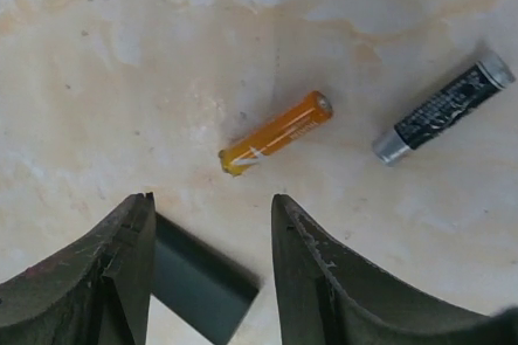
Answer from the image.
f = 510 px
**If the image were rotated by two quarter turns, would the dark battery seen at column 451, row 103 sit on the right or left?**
left

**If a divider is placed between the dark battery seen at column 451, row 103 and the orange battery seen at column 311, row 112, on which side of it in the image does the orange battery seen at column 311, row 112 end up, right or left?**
left

